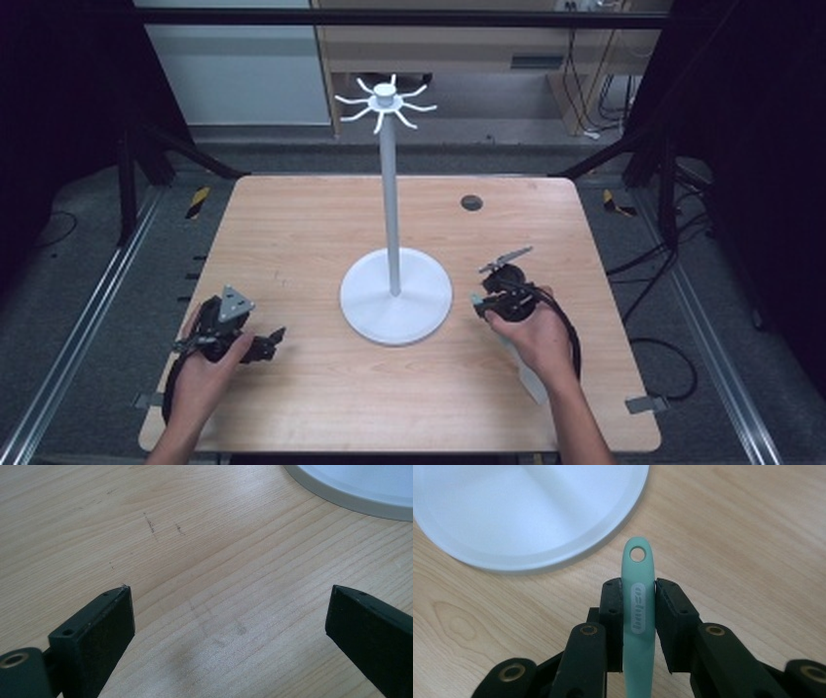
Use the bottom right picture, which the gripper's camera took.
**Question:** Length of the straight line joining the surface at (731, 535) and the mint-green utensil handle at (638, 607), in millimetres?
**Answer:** roughly 116 millimetres

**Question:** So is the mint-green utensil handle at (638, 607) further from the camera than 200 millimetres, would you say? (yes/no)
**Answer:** No

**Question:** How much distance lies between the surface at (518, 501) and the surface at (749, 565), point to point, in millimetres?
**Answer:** They're about 189 millimetres apart.

